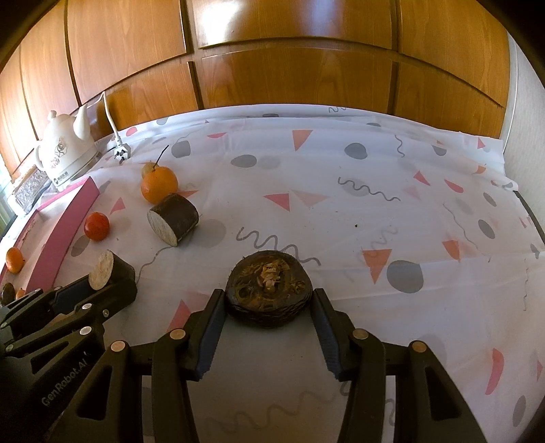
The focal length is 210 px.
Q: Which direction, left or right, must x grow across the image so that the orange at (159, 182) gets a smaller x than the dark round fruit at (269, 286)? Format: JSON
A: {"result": "right"}
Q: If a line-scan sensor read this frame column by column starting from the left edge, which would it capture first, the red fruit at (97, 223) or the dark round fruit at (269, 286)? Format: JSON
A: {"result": "the red fruit"}
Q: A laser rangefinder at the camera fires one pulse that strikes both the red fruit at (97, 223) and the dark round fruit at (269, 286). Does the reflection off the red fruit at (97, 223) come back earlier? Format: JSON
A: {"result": "no"}
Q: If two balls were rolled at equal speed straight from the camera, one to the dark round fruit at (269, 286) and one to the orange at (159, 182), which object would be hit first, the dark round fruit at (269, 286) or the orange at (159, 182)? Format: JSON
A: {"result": "the dark round fruit"}
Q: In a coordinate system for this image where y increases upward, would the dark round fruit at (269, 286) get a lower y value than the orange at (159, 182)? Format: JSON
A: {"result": "yes"}
